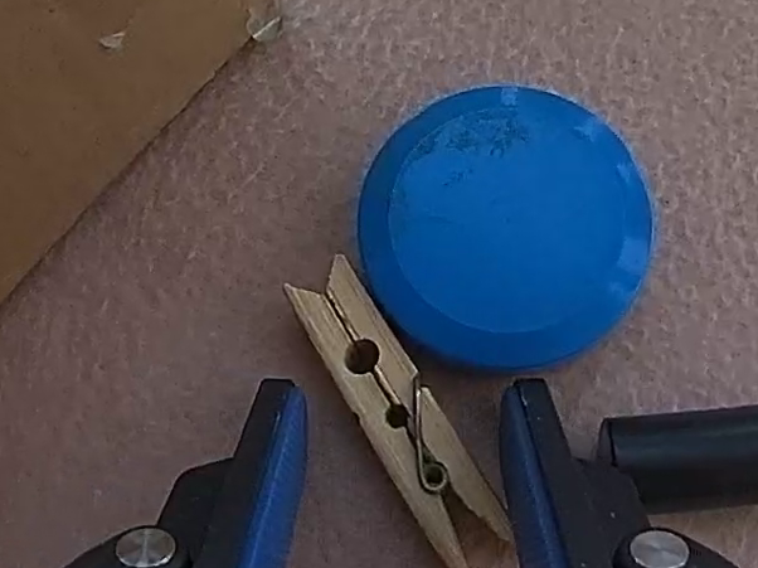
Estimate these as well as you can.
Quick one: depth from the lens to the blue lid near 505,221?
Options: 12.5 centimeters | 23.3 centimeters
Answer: 12.5 centimeters
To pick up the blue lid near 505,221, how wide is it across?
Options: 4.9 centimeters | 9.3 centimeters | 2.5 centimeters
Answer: 4.9 centimeters
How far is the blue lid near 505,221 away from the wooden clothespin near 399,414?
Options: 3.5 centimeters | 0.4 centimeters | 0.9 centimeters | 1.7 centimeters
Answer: 3.5 centimeters
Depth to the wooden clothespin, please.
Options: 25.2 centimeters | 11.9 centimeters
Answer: 11.9 centimeters
